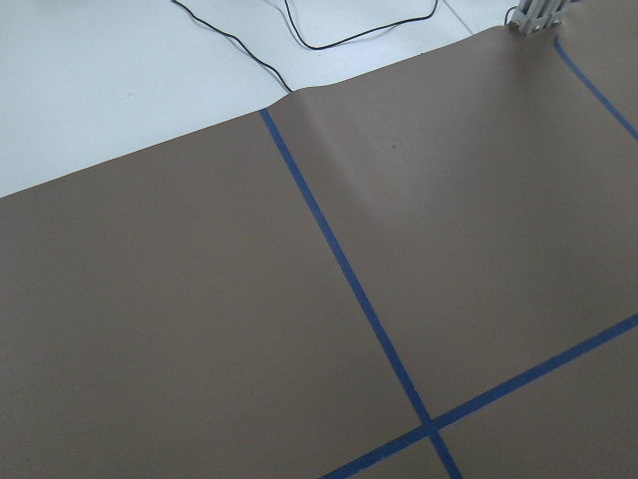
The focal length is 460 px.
Say the depth of the spot at 443,373. A rough figure will do. 434mm
how much deeper in the frame is the spot at 479,151 than the spot at 470,287
A rough figure will do. 72mm
Tell me the distance from the viewpoint to the spot at 215,131. A rough figure will do. 552mm
